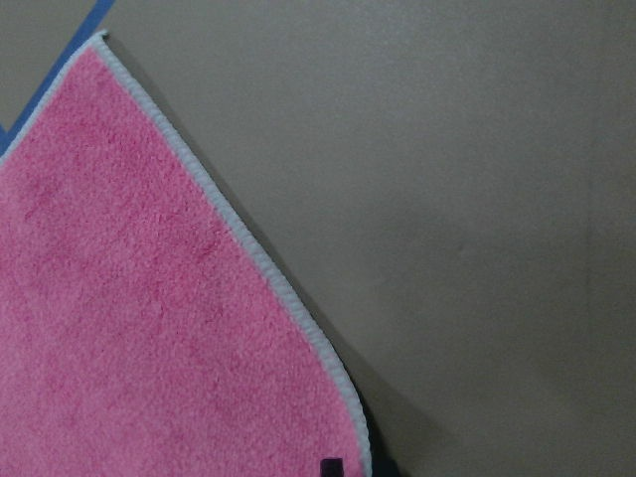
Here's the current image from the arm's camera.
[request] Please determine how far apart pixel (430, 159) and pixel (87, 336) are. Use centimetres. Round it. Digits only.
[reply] 17
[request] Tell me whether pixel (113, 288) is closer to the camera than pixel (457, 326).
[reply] no
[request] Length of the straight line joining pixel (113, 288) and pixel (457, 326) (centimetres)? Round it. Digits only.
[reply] 15
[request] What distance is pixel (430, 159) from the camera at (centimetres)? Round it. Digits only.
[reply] 16
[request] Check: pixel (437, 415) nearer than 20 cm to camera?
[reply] yes
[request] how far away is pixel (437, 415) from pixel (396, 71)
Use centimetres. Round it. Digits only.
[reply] 12
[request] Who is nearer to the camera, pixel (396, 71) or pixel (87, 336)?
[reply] pixel (396, 71)
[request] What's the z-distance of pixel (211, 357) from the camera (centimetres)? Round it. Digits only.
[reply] 18
